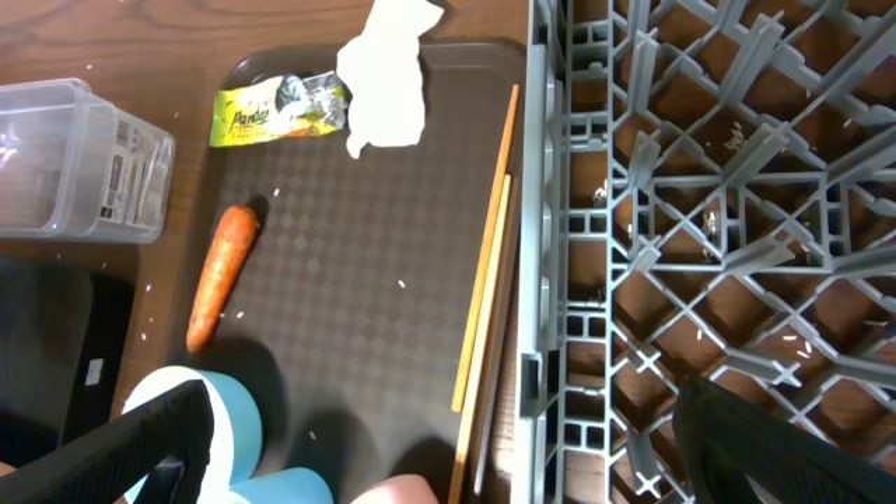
Q: Which way, left or right in the camera's view, would the carrot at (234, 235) move if kicked on the side turned toward the tissue?
A: left
Q: Reading the scene right to left like a line of text, which comes first, the tissue or the carrot?
A: the tissue
